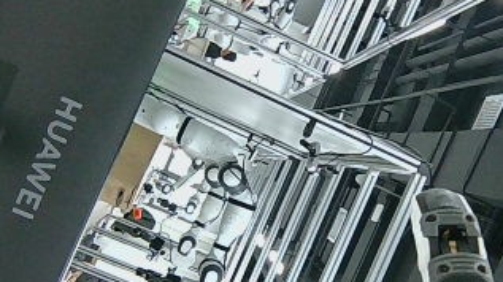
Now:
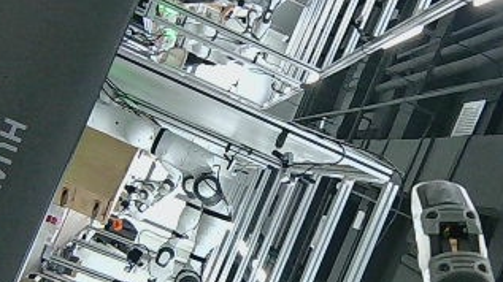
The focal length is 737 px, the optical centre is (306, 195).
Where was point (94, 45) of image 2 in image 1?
[150, 23]
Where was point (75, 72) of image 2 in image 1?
[131, 50]
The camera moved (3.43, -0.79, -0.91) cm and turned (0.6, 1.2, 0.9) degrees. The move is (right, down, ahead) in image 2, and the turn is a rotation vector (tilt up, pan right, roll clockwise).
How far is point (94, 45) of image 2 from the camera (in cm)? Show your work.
Match in image 1: (150, 23)
Lens distortion: small
Without the rotation = (150, 23) rotated by (-0.6, -1.2, -0.9) degrees = (132, 33)
Shift in x = 132 - 94 = 38 px
Pixels from centre = 132 - 306 = -174 px
Depth = (focal length * move right - pixels from centre * move ahead) / shift = (737 * 3.43 - (-174) * (-0.91)) / 38 = (2527.91 - 158.34) / 38 = 2369.57 / 38 = 62.4 cm
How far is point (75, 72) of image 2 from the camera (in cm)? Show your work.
Match in image 1: (131, 50)
Lens distortion: small
Without the rotation = (131, 50) rotated by (-0.6, -1.2, -0.9) degrees = (113, 60)
Shift in x = 113 - 75 = 38 px
Pixels from centre = 113 - 306 = -193 px
Depth = (focal length * move right - pixels from centre * move ahead) / shift = (737 * 3.43 - (-193) * (-0.91)) / 38 = (2527.91 - 175.63) / 38 = 2352.28 / 38 = 61.9 cm
